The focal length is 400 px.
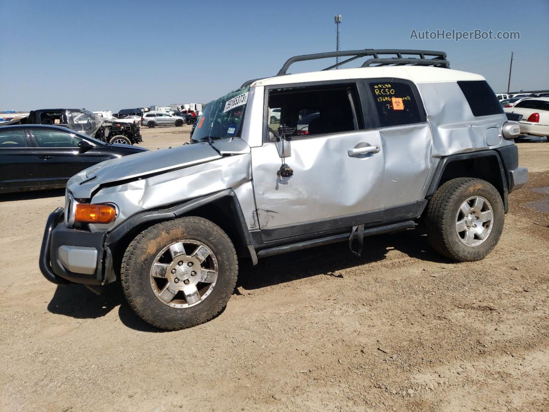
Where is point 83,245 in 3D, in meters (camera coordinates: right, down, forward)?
(-1.43, 0.29, 3.02)

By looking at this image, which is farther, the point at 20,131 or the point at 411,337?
the point at 20,131

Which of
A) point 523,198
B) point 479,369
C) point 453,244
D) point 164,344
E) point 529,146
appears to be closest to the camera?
point 479,369

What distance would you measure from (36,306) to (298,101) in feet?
10.5

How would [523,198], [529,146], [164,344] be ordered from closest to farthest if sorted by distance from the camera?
[164,344] < [523,198] < [529,146]

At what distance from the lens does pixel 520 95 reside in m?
37.0

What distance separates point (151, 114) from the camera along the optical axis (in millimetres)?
43562

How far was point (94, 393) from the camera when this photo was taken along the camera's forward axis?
2570mm

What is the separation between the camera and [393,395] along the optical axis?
2.38 metres

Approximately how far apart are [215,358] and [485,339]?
1928 millimetres

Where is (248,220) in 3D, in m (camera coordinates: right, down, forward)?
(-0.22, 0.12, 3.36)

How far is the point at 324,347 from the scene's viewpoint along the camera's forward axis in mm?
2898

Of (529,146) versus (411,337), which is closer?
(411,337)

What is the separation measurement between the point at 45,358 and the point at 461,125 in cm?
423

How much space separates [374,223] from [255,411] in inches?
83.1

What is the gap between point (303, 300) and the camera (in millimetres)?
3621

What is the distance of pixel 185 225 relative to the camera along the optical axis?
10.2ft

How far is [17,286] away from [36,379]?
6.02ft

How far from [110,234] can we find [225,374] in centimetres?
132

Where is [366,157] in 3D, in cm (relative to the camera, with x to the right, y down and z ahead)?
(83, -44, 365)

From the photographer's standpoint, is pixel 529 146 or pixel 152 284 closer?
pixel 152 284

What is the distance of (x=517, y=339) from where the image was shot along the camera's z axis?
286 centimetres

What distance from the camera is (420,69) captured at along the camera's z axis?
4168 mm
